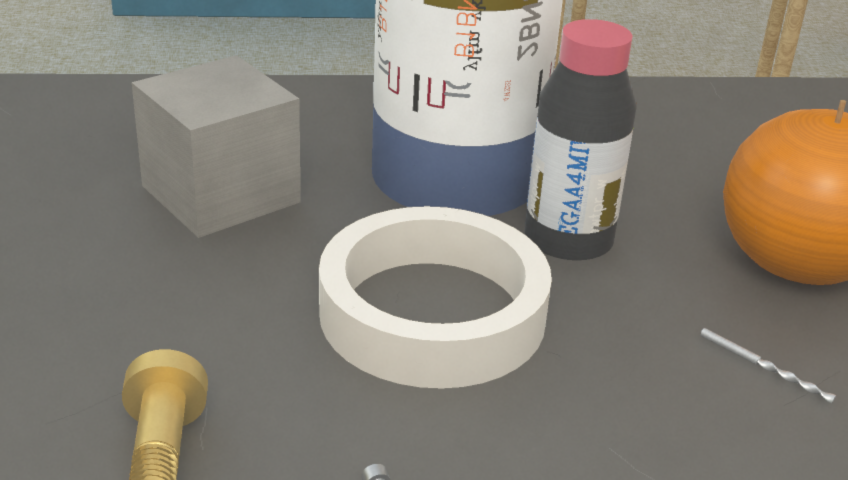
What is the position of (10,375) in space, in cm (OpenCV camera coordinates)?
(-16.2, 5.3, 44.9)

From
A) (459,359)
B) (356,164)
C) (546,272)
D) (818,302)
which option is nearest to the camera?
(459,359)

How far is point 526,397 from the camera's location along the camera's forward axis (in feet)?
1.484

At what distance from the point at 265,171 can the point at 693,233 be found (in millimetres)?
209

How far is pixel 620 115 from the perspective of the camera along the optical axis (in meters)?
0.497

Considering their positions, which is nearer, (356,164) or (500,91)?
(500,91)

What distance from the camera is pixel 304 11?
2527mm

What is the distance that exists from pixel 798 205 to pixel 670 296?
2.71 inches

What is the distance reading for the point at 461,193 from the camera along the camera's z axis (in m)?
0.553

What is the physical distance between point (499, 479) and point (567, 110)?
16.8cm

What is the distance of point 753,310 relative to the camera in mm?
508

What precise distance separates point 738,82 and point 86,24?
200.8 cm

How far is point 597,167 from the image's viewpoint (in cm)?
50.7

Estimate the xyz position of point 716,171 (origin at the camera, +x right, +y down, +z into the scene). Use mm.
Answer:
(156, -36, 611)

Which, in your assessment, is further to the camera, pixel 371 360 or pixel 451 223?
pixel 451 223

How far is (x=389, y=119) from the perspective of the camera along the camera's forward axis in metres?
0.551

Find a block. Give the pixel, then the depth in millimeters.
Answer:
[218,143], 516 millimeters

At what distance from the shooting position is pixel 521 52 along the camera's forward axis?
519mm
